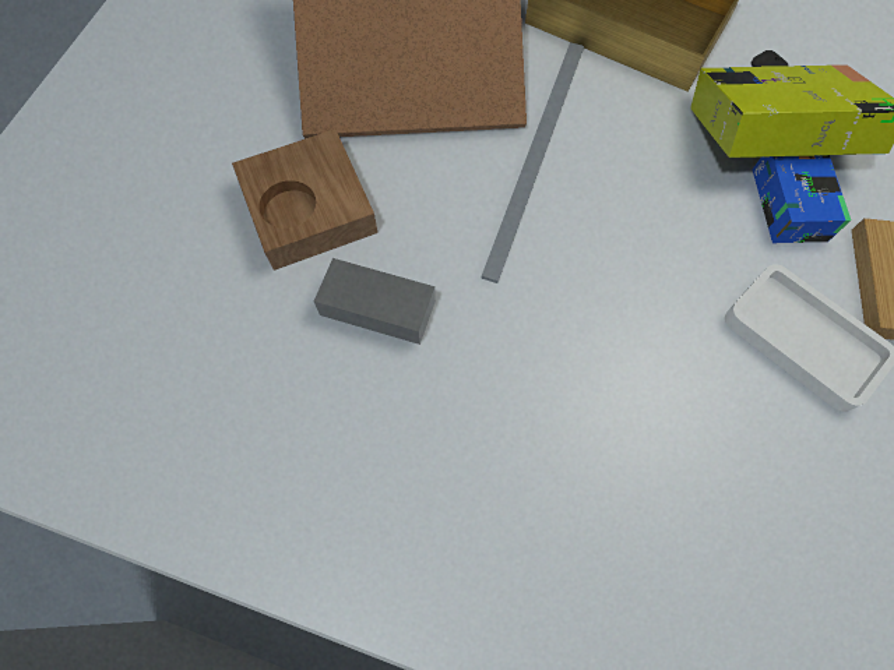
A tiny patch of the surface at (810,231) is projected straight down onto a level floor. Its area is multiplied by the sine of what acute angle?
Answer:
0 deg
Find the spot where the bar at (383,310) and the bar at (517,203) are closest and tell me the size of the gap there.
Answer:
0.037 meters
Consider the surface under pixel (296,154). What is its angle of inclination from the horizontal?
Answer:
0 deg
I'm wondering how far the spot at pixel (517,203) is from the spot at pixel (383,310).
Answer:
0.135 meters
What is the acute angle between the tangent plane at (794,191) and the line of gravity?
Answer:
90 deg
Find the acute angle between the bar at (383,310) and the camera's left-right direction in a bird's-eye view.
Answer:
17 deg
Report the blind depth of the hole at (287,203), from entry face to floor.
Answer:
0.012 meters
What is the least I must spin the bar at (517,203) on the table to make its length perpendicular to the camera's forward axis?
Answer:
70 deg
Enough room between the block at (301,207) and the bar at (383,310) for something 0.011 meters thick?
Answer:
Yep
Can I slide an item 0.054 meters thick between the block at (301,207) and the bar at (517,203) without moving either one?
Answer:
Yep
